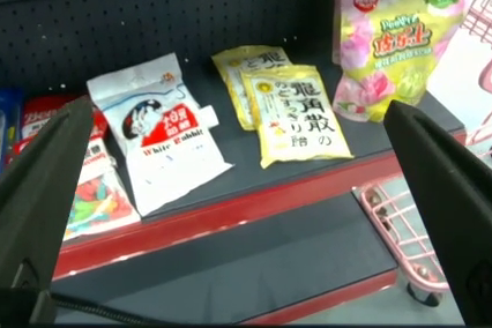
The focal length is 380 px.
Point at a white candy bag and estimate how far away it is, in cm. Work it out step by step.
Pixel: (140, 95)
Endpoints: (120, 146), (201, 109)
Apparent size = sqrt((201 - 120)**2 + (146 - 109)**2) = 89 px
Real size ~ 12.6 cm
Distance from the camera = focal length * real size / apparent size = 380 * 12.6 / 89 = 53.8 cm
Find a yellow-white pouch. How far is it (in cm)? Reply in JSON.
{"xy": [299, 132], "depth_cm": 54.4}
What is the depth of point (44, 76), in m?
0.614
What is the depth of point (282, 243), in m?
0.871
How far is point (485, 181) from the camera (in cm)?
9.0
